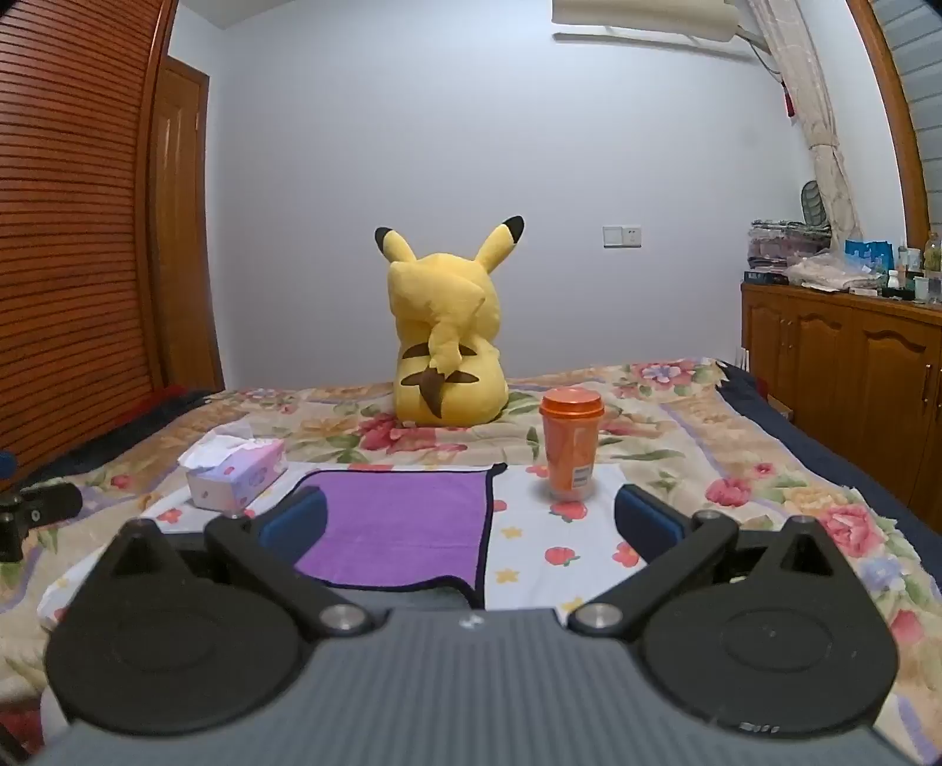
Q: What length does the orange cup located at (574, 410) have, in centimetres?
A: 14.4 cm
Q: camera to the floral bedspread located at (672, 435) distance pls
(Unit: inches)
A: 29.2 in
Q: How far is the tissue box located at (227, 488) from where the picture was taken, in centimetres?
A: 51.0 cm
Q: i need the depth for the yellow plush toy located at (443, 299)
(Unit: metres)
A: 0.805 m
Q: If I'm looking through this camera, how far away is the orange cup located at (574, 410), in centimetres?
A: 50.3 cm
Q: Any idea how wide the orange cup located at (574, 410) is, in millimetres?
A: 65 mm
